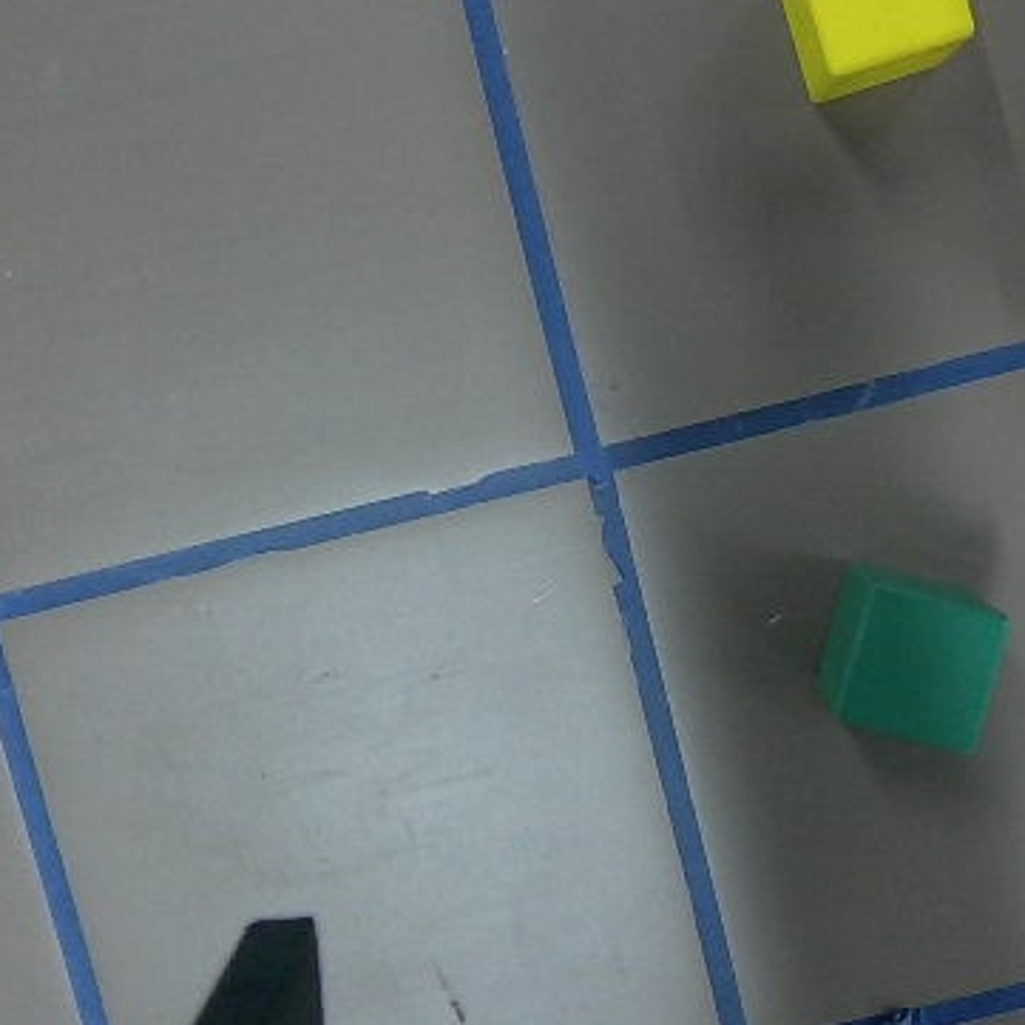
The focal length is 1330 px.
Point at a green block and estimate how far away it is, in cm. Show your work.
Location: (915, 654)
Endpoints: (894, 733), (930, 587)
Size in the image = √((930 - 894)² + (733 - 587)²) = 150 px
True size ≈ 5.1 cm
Depth = focal length · true size / size in the image = 1330 · 5.1 / 150 = 45.2 cm
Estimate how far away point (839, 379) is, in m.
0.488
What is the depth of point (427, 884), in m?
0.513
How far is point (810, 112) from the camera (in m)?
0.474
